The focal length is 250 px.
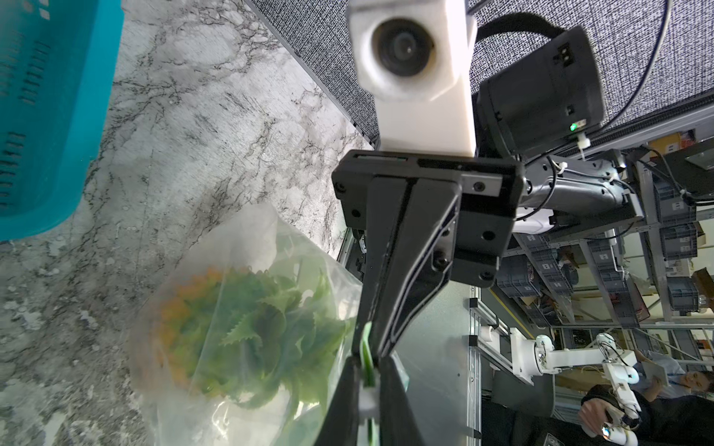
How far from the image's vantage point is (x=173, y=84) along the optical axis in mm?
327

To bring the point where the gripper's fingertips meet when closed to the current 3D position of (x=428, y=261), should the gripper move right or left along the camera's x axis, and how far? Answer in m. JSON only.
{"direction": "right", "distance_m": 0.033}

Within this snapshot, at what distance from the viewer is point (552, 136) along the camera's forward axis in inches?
6.42

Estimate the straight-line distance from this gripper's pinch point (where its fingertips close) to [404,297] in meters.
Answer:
0.03

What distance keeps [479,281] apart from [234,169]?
0.35m

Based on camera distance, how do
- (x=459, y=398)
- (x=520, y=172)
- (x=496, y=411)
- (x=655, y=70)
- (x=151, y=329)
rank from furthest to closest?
(x=496, y=411), (x=459, y=398), (x=655, y=70), (x=151, y=329), (x=520, y=172)

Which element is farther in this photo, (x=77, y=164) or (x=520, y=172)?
(x=77, y=164)

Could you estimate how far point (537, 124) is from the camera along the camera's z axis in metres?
0.16

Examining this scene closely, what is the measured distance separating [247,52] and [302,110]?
11.8cm

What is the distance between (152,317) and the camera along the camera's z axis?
26.2 cm

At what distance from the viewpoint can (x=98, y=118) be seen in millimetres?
191

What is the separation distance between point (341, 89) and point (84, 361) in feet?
1.96

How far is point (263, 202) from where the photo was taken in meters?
0.38

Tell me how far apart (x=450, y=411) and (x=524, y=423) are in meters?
0.51

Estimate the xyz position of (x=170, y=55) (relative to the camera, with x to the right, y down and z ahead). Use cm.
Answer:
(-25.9, -21.4, 33.2)

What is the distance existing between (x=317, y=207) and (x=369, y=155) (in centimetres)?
32.3

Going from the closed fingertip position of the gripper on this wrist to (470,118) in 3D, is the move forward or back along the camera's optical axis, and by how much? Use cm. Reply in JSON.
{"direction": "forward", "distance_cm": 2.0}

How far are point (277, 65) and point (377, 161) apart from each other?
44.1cm

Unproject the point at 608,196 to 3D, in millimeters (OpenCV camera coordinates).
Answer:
(294, -36, 301)

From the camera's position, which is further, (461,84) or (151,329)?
(151,329)

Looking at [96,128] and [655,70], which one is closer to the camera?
[96,128]

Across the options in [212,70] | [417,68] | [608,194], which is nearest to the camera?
[417,68]

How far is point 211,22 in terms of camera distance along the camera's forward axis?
38.3 centimetres

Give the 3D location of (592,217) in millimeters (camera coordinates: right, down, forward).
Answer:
(307, -13, 335)

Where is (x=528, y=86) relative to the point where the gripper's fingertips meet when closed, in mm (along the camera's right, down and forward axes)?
(99, -130, 55)

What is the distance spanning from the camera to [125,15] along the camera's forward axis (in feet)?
1.00

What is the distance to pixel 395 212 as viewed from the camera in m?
0.11
